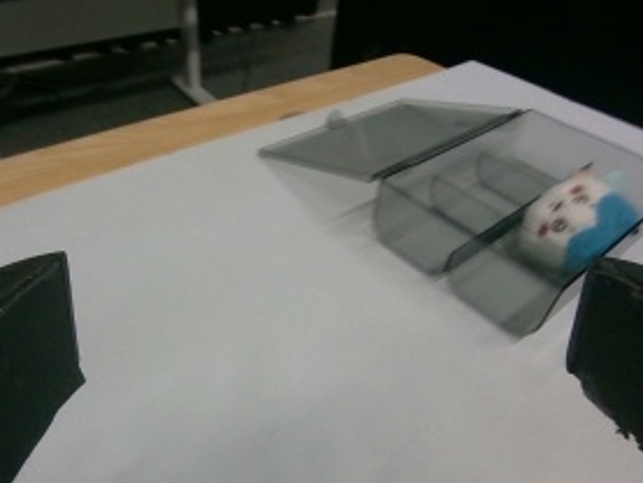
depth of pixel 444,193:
37.7 cm
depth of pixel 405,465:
22.7 cm
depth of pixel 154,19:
164.5 cm
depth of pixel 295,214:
36.0 cm
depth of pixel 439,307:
30.7 cm
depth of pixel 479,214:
37.9 cm
